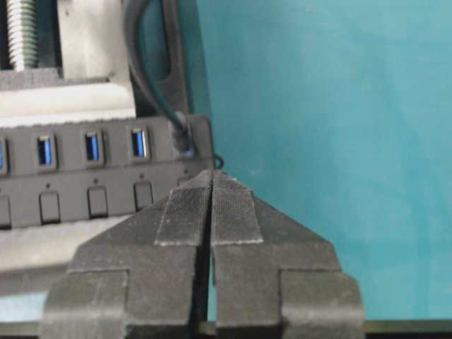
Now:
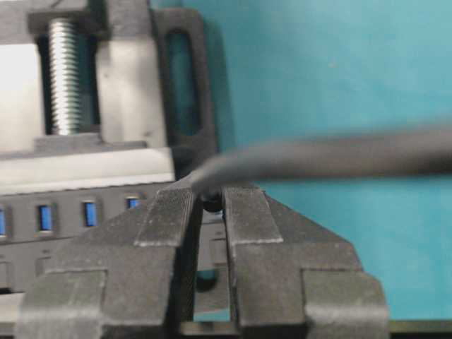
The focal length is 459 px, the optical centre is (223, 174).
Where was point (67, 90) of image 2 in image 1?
[23, 25]
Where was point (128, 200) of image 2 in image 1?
[89, 138]
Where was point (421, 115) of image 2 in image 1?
[400, 65]
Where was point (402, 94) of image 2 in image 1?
[381, 43]
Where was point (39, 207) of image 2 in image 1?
out of view
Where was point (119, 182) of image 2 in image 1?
[78, 120]
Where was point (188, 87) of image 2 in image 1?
[157, 32]
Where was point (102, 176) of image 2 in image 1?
[59, 113]
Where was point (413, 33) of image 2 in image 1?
out of view
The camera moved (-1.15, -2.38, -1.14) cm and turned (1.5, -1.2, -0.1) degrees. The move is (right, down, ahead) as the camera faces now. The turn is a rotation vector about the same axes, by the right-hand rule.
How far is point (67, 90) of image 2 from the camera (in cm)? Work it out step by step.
In image 1: (23, 25)
Lens distortion: small
Corrected for the turn = (23, 25) rotated by (-1.5, 1.2, 0.1) degrees = (36, 39)
Disparity in y = 39 - 90 = -51 px
Pixels from centre = 39 - 174 = -135 px
Depth = (focal length * move down - pixels from centre * move ahead) / disparity = (459 * (-2.38) - (-135) * (-1.14)) / (-51) = (-1092.42 - 153.9) / (-51) = -1246.32 / (-51) = 24.4 cm
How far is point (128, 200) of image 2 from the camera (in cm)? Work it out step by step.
In image 1: (89, 138)
Lens distortion: small
Corrected for the turn = (89, 138) rotated by (-1.5, 1.2, 0.1) degrees = (100, 150)
Disparity in y = 150 - 200 = -50 px
Pixels from centre = 150 - 174 = -24 px
Depth = (focal length * move down - pixels from centre * move ahead) / disparity = (459 * (-2.38) - (-24) * (-1.14)) / (-50) = (-1092.42 - 27.36) / (-50) = -1119.78 / (-50) = 22.4 cm
